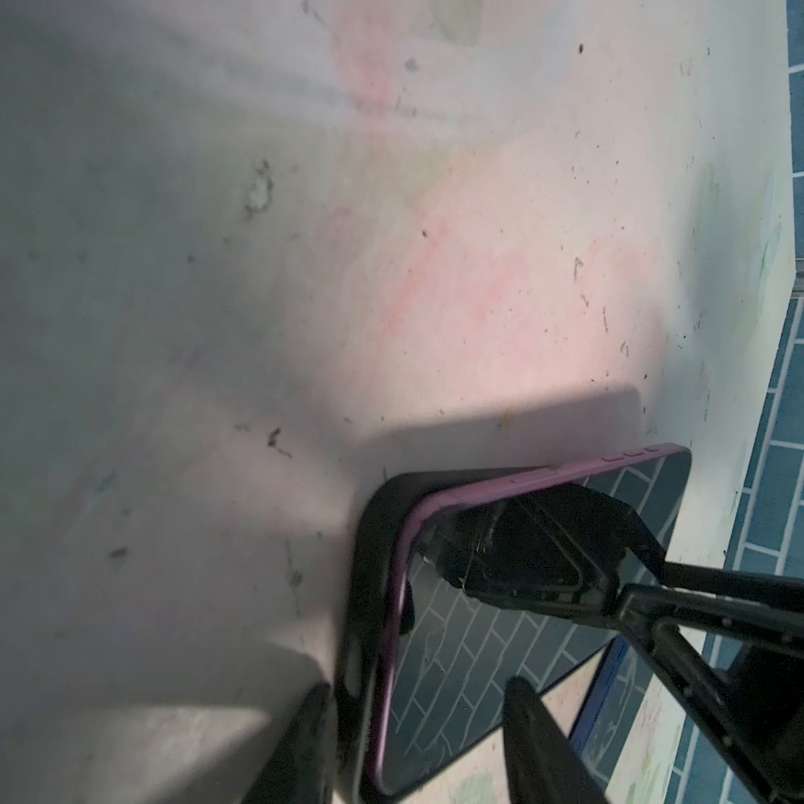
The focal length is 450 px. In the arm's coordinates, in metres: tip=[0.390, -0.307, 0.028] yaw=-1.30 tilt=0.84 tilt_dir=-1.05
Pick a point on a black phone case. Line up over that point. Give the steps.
Black phone case: at (366, 571)
Where the gripper would land: (406, 695)
Offset right in the image ~ -0.002 m
Offset up in the image ~ 0.024 m
Image right, in the arm's axes = (cos(yaw), sin(yaw)) = (cos(-1.30), sin(-1.30)) = (0.267, -0.964)
Image up, in the arm's axes = (-sin(yaw), cos(yaw)) = (0.964, 0.267)
Move = offset right * image right + offset up * image up = -0.002 * (0.267, -0.964) + 0.024 * (0.964, 0.267) = (0.023, 0.008) m
New position = tip + move = (0.390, -0.307) + (0.023, 0.008) = (0.413, -0.299) m
Length of the move = sqrt(0.023**2 + 0.008**2) = 0.024 m
Lined up before moving (within 0.02 m)? 0.024 >= 0.02, so no
